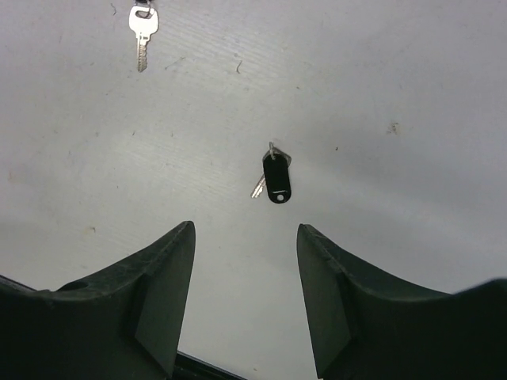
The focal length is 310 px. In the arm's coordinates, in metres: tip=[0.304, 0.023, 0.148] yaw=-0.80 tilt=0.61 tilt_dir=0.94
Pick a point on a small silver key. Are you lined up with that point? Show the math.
Small silver key: at (259, 188)
Going straight down, the gripper lands at: (265, 168)
Error right in the image ≈ -0.006 m
Error up in the image ≈ -0.021 m
Image right, in the arm's axes = (cos(yaw), sin(yaw)) = (cos(-0.80), sin(-0.80)) = (0.697, -0.717)
Image up, in the arm's axes = (-sin(yaw), cos(yaw)) = (0.717, 0.697)
Move = error right · image right + error up · image up = -0.006 · (0.697, -0.717) + (-0.021) · (0.717, 0.697) = (-0.019, -0.010) m
Goal = tip + move = (0.304, 0.023) + (-0.019, -0.010) = (0.285, 0.013) m
Distance to move = √((-0.019)² + (-0.010)²) = 0.021 m
Lined up (within 0.02 m)? 0.021 ≥ 0.02, so no
